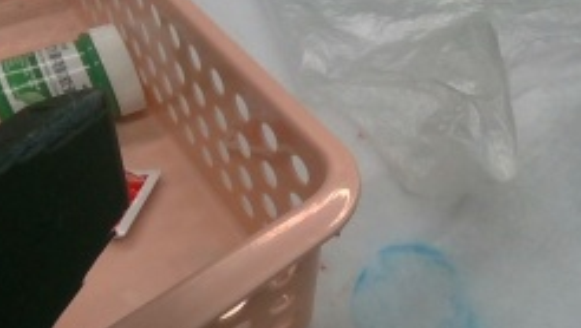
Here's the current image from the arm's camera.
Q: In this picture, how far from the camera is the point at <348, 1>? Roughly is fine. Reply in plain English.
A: Maybe 0.32m.
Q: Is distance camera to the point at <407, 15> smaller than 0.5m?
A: Yes.
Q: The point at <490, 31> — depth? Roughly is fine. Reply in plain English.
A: The point at <490, 31> sits about 0.30m away.
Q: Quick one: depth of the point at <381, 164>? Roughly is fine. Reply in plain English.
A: Maybe 0.23m.
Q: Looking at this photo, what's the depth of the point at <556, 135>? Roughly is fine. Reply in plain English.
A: Estimated at 0.24m.
